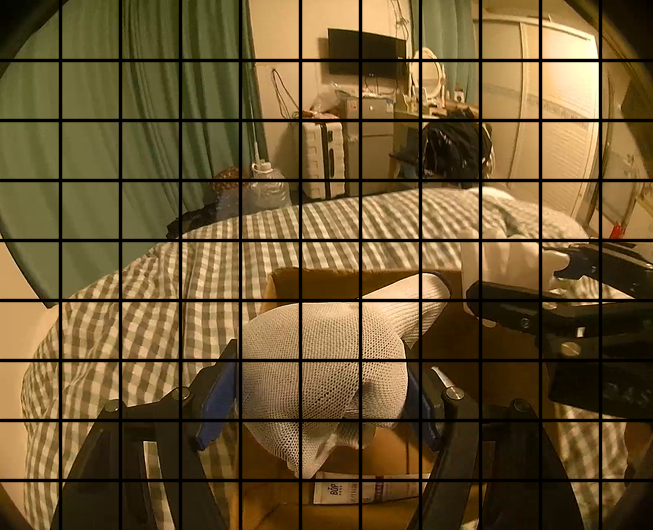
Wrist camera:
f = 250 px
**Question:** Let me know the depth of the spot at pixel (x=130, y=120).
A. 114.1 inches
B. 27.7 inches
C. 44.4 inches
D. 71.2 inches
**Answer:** C

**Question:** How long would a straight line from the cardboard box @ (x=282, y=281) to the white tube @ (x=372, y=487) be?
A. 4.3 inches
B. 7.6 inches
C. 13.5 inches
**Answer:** B

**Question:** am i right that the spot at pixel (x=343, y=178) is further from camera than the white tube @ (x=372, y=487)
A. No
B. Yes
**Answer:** B

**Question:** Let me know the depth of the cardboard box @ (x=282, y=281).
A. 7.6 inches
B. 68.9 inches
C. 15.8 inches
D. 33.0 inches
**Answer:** A

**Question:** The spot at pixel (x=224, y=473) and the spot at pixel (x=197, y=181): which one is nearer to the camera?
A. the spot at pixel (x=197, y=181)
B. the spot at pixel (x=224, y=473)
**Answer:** B

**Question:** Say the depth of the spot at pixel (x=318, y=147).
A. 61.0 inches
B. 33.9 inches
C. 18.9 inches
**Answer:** A

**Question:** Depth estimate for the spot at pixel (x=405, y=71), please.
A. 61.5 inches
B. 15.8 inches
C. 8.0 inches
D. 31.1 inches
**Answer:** A

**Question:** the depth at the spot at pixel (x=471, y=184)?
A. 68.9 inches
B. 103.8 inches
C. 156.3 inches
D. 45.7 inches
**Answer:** D

